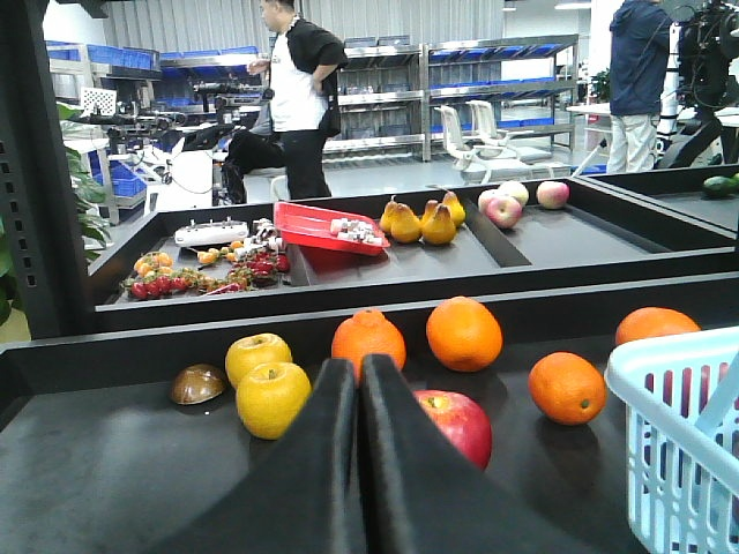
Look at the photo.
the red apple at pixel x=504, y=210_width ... 8.3 cm
